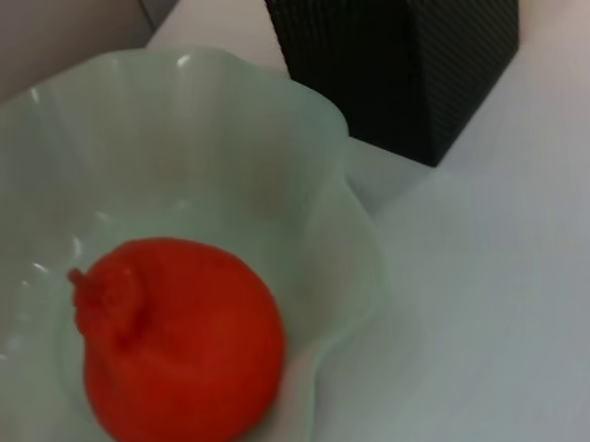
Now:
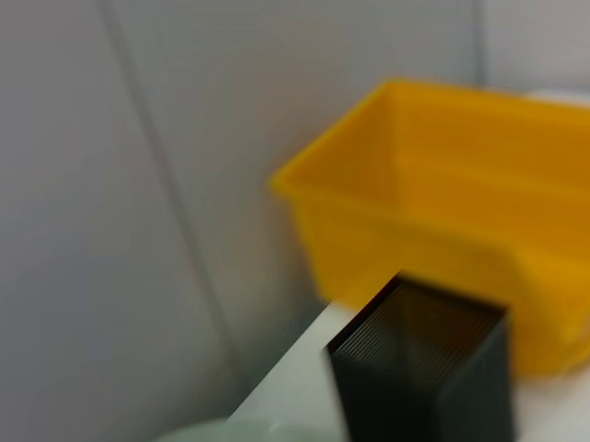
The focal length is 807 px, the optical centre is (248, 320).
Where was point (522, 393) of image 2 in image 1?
out of view
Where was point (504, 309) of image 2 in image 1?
out of view
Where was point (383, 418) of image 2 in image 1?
[339, 14]
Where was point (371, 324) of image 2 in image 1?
out of view
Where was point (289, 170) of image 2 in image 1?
out of view
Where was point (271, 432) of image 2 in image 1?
[184, 58]
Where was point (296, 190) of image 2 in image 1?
out of view
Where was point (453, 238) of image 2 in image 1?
out of view
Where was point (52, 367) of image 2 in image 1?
out of view
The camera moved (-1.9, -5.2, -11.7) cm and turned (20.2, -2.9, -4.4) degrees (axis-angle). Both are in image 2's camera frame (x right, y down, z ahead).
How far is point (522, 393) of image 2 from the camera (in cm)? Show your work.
In image 1: out of view, so can't triangulate
Depth by eye ≈ 51.6 cm
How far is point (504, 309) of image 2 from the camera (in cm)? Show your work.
In image 1: out of view, so can't triangulate
Depth by eye ≈ 42.2 cm
